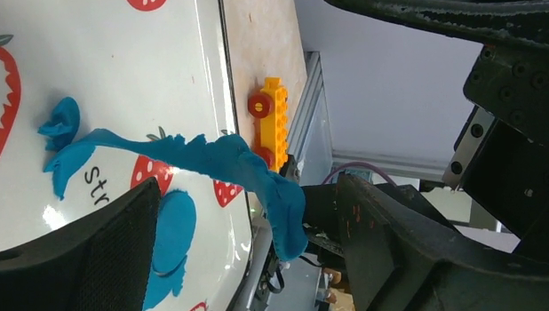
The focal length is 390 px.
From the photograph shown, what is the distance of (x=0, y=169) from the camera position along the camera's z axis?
162 millimetres

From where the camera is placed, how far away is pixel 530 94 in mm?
141

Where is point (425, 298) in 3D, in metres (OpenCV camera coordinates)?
(0.030, 0.029, 0.080)

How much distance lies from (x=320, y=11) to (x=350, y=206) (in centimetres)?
54.0

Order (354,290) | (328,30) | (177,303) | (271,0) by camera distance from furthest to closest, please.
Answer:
(328,30) > (271,0) > (177,303) > (354,290)

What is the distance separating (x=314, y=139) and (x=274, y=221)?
57.5cm

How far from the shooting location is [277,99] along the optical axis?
0.425 metres

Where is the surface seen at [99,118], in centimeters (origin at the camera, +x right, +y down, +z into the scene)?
(-10.1, -2.1, 21.4)

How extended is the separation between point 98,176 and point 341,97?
600 mm

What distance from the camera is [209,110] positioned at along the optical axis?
0.335 m

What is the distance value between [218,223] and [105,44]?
0.218 metres

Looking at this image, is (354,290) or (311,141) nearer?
(354,290)

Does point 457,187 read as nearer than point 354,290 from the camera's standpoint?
No

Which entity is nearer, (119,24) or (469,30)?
(469,30)

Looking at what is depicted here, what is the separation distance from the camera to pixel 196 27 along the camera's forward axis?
30.0 centimetres

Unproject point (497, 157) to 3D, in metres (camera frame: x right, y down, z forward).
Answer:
(0.097, 0.001, 0.172)

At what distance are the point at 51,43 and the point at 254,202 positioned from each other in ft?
1.053

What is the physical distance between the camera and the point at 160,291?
29.4 centimetres

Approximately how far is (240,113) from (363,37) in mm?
329

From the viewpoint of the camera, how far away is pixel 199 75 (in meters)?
0.313

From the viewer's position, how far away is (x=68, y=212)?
0.661ft

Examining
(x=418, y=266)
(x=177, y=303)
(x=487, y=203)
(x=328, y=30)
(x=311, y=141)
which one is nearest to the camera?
(x=418, y=266)

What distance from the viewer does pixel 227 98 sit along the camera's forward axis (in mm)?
362
